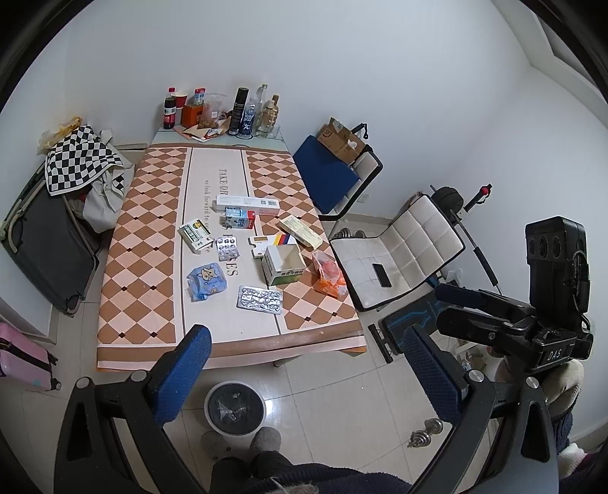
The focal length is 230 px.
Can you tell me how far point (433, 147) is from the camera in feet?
4.873

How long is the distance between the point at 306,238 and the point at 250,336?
34.3cm

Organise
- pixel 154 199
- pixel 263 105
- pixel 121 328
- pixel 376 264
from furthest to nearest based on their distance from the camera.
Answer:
1. pixel 376 264
2. pixel 263 105
3. pixel 154 199
4. pixel 121 328

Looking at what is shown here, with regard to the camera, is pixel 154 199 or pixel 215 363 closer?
pixel 215 363

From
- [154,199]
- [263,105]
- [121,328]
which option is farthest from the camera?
[263,105]

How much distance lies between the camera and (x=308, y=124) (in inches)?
47.55

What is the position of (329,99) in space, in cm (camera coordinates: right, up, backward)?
(14.4, 89.1, -107.9)

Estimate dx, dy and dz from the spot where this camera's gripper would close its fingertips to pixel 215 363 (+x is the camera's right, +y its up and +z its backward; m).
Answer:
(-0.192, -0.191, -0.329)

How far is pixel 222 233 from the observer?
2.156 ft

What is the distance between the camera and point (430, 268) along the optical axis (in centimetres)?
111.4

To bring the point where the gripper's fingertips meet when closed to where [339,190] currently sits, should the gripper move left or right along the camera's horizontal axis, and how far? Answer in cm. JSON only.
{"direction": "right", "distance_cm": 20.3}

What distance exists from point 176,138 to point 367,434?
184.4 cm

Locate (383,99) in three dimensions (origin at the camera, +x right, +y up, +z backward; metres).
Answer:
(0.481, 0.958, -1.104)

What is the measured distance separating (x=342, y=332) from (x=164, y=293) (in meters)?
0.465

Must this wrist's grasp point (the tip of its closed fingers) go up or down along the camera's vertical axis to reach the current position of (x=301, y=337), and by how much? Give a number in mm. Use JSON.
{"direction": "down", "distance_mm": 152}

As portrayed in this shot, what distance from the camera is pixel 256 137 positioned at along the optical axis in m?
1.028

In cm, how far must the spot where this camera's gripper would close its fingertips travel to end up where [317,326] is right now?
47.5

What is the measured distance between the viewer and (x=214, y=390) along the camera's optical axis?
32.41 inches

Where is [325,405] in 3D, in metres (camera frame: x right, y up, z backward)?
(0.125, -0.800, -1.125)

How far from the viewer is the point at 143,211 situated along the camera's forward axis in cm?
59.4

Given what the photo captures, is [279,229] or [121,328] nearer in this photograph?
[121,328]

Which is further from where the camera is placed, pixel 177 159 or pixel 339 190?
pixel 339 190

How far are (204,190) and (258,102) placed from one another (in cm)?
61.9

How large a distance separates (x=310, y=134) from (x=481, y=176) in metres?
1.530

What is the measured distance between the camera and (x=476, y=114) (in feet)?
3.913

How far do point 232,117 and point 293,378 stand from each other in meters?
1.339

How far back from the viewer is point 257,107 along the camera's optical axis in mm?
989
